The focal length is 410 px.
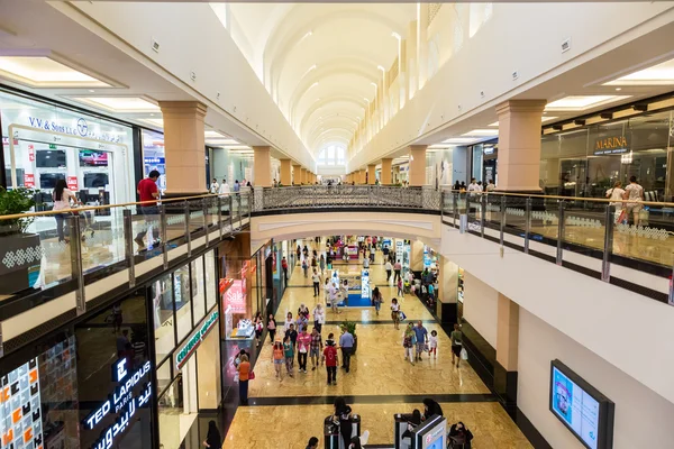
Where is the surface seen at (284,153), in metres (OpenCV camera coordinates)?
(-3.43, -4.68, 26.94)

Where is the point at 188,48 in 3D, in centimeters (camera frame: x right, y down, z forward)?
(-306, -362, 844)

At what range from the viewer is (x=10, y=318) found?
3.12 m

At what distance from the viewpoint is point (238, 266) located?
12.5 meters

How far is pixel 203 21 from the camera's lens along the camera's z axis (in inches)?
376

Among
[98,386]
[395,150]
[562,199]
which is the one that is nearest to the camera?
[98,386]

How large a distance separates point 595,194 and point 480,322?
5503 millimetres

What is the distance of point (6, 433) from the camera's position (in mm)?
3684

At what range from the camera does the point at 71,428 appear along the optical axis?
4332mm

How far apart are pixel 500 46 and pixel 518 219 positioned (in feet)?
15.7

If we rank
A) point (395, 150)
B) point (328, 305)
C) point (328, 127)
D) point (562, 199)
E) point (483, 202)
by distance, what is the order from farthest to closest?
1. point (328, 127)
2. point (395, 150)
3. point (328, 305)
4. point (483, 202)
5. point (562, 199)

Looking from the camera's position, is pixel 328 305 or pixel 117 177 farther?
pixel 328 305

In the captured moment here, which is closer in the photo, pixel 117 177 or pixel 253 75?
pixel 117 177

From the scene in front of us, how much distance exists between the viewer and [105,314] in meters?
4.93

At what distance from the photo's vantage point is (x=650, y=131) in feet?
34.8

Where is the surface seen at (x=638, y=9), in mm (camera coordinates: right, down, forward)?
(3850, -2746, 5238)

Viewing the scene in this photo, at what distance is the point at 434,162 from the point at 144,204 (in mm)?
26005

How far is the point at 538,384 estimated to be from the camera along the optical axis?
374 inches

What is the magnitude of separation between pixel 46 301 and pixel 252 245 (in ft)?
33.5

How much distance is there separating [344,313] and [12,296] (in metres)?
16.1

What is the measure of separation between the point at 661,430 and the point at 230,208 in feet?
31.0

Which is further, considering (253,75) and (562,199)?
(253,75)

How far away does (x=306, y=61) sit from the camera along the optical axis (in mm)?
27719
